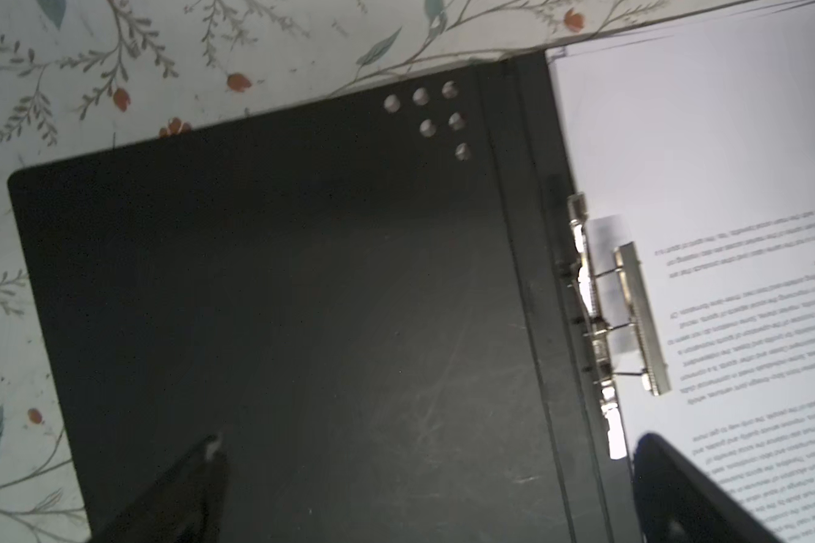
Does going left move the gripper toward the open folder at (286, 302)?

Yes.

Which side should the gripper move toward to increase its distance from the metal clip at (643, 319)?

Left.

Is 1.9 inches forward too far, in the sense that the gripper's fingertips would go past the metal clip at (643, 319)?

No.

